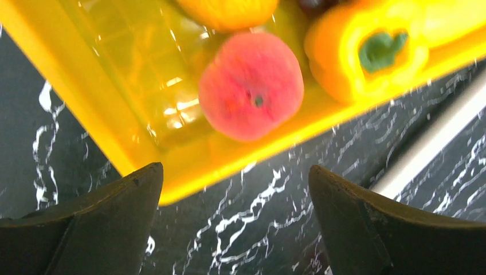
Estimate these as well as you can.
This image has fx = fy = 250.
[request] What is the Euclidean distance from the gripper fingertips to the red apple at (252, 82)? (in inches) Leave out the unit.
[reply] 2
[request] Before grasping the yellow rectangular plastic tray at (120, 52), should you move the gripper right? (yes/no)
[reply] no
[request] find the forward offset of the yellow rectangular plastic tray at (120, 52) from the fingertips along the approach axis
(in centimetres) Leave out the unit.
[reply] 10
